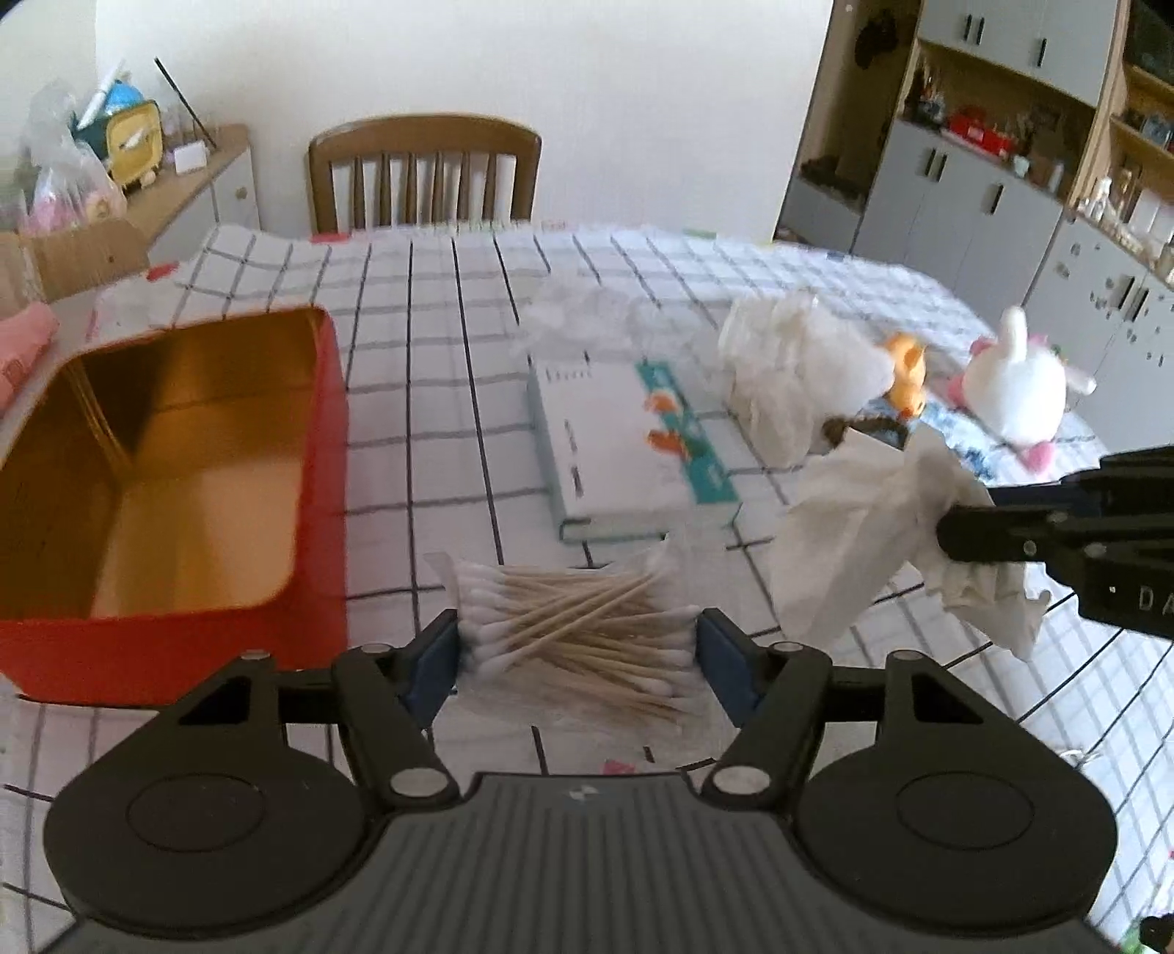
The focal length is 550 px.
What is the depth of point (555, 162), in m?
1.066
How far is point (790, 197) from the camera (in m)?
2.717
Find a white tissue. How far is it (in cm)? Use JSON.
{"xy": [870, 505], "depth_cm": 17.8}
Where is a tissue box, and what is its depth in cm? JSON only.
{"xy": [629, 465], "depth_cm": 26.0}
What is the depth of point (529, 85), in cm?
91.3
